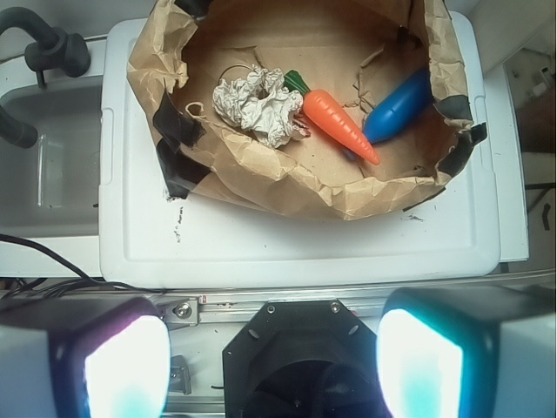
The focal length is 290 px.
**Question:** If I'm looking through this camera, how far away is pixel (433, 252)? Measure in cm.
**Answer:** 28

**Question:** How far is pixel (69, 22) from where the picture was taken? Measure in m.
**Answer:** 0.29

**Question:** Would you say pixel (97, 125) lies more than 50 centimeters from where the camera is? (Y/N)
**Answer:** N

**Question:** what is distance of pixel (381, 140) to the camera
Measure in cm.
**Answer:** 28

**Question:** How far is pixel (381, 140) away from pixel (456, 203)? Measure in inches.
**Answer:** 4

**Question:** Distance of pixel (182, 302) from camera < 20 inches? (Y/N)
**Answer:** Y

